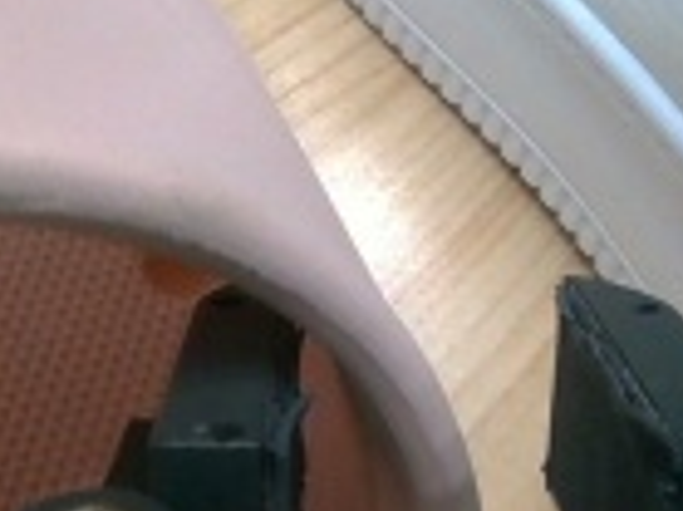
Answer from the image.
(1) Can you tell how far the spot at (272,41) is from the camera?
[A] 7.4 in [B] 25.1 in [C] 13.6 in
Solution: A
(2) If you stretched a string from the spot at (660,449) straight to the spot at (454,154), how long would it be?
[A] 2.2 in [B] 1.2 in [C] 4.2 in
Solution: C
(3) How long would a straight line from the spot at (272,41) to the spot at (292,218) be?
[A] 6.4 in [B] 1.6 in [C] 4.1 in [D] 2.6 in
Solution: C
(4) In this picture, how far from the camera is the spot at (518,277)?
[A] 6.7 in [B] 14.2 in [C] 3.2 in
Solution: A
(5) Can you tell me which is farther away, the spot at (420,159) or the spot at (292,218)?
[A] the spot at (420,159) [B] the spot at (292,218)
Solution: A
